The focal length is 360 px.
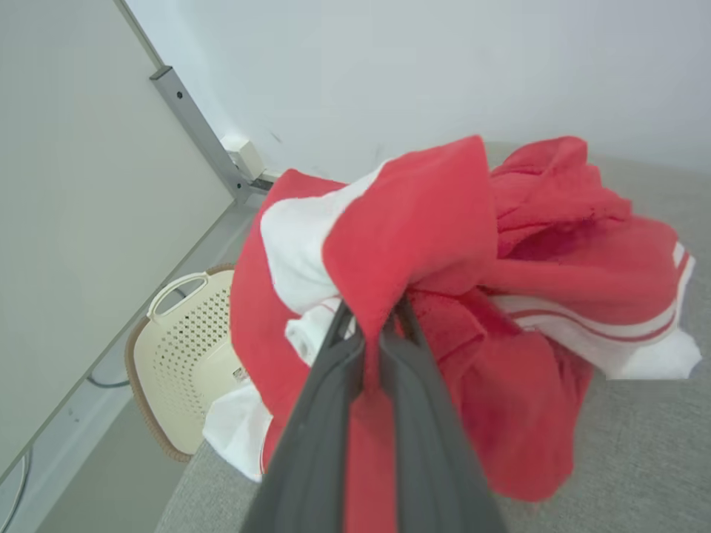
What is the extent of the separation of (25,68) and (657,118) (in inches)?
32.86

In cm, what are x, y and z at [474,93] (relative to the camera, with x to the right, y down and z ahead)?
(16.4, -23.8, 49.7)

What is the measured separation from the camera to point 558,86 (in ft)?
1.425

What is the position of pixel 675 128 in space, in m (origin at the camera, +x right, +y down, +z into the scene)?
(0.368, -0.160, 0.392)

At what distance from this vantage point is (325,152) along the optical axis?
745mm

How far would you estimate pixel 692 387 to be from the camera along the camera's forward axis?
7.28 inches

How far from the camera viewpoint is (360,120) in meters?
0.638

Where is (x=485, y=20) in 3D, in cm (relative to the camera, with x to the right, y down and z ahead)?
(15.5, -29.4, 42.8)

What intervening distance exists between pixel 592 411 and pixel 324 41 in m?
0.592

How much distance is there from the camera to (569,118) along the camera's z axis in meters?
0.452

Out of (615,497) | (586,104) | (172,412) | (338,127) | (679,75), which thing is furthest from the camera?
(338,127)

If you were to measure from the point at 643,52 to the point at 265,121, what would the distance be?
2.086 feet

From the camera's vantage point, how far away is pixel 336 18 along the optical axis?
1.714 ft

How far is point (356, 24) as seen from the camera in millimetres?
515

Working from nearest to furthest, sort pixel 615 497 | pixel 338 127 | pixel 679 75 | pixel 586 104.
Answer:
pixel 615 497, pixel 679 75, pixel 586 104, pixel 338 127

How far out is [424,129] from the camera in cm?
58.2

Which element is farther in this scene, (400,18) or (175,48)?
(175,48)

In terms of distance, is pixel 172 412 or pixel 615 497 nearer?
pixel 615 497

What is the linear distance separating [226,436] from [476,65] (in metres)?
0.504

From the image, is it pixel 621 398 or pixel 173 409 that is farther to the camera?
pixel 173 409

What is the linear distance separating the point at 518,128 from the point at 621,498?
0.463m

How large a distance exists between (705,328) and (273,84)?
0.707m

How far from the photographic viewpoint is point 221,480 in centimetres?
23.3
